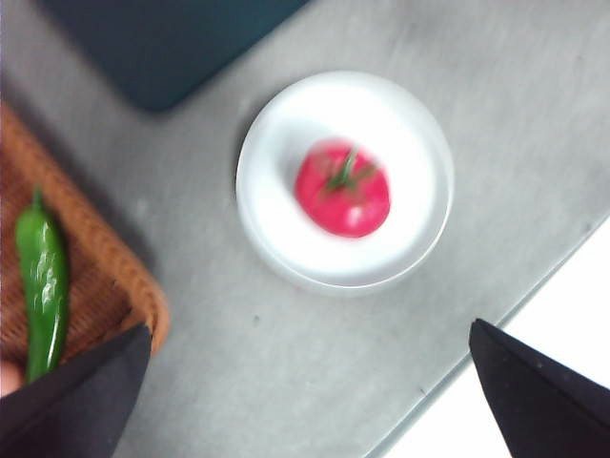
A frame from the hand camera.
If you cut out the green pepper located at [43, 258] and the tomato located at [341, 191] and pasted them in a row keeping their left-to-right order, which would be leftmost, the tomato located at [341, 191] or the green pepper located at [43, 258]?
the green pepper
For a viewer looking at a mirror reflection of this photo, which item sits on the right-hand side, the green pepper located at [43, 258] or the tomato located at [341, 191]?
the green pepper
